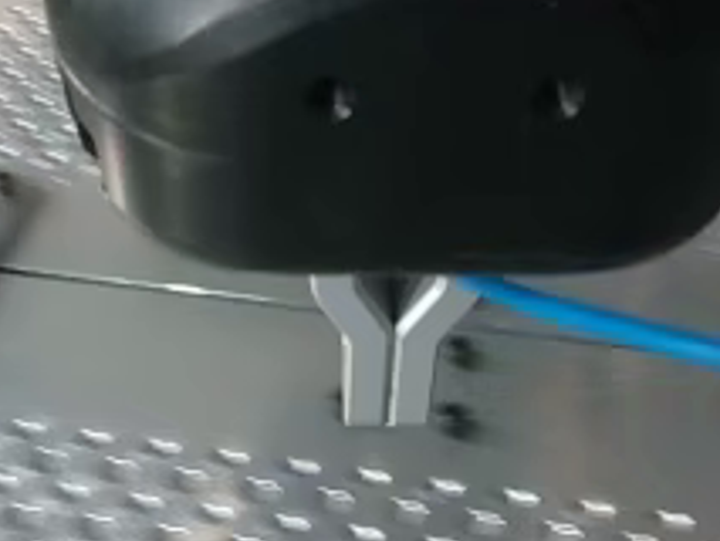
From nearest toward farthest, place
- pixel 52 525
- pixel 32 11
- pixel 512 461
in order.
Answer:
pixel 52 525
pixel 512 461
pixel 32 11

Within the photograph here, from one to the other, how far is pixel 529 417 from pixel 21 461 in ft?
0.478

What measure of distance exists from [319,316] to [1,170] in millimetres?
140

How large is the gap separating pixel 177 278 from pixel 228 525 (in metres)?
0.106

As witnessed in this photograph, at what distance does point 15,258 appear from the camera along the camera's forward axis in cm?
35.0

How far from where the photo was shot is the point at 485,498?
27.6 cm

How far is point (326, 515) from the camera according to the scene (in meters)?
0.269

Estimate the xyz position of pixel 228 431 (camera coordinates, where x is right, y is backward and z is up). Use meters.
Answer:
(-0.038, -0.292, -0.046)

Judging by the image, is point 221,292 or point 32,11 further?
point 32,11

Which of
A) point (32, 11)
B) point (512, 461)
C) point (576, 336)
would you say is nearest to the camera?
point (512, 461)

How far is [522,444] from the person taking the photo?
0.293 m

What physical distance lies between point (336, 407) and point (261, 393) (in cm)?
2.3

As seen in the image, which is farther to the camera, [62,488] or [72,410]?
[72,410]

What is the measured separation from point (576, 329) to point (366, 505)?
0.100m

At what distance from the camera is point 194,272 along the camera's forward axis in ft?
1.144

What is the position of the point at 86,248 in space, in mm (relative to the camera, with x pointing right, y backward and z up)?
(-96, -357, 8)

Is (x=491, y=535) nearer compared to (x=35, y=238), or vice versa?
(x=491, y=535)

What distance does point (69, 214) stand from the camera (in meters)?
0.372

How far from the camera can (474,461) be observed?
0.940 ft

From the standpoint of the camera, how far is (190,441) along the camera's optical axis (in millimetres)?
288

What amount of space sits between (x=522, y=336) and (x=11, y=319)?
164 mm

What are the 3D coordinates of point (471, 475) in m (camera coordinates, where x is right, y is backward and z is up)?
(0.031, -0.283, -0.057)

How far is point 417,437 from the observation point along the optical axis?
0.963 feet
